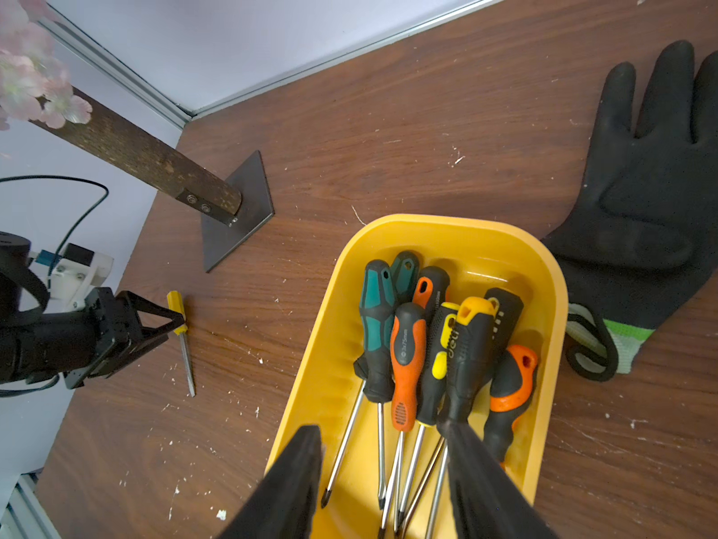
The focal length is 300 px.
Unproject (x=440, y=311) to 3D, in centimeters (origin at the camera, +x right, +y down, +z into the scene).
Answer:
(6.1, 2.9, 22.0)

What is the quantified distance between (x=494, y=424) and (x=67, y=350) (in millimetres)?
401

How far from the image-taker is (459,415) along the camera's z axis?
19.7 centimetres

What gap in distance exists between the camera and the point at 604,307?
19.1cm

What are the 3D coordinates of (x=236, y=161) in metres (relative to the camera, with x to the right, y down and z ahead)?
(-0.218, -0.182, 0.551)

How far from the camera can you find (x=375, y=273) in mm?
231

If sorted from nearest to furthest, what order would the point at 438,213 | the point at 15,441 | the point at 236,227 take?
the point at 438,213 → the point at 236,227 → the point at 15,441

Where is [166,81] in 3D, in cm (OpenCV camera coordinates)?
(-40.7, -37.2, 65.5)

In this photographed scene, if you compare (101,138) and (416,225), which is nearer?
(416,225)

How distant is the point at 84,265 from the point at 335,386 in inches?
13.73

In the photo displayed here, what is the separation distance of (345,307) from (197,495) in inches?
10.97

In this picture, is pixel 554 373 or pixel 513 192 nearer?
pixel 554 373

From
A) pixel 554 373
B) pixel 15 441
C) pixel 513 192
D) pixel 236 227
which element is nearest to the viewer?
pixel 554 373

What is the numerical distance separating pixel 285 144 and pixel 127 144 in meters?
0.20

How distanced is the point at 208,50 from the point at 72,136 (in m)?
0.33

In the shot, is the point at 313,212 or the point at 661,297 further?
the point at 313,212

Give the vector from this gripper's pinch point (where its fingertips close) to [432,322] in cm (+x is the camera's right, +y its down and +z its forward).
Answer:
(4.7, -1.4, 13.0)

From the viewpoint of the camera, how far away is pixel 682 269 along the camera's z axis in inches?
6.92

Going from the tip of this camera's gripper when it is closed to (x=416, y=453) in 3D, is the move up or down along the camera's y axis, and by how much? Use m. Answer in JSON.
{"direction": "down", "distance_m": 0.080}

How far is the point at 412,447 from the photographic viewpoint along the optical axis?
0.23 m

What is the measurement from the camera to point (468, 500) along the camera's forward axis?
0.07m

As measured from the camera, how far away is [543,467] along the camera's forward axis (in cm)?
19.2

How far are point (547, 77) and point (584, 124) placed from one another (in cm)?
6.5

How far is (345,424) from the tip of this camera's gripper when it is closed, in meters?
0.19

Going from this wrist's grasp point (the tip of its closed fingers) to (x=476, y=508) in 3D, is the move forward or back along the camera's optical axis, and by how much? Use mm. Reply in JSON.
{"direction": "back", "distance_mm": 26}

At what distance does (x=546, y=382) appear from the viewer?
0.510ft

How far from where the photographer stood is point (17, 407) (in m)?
0.55
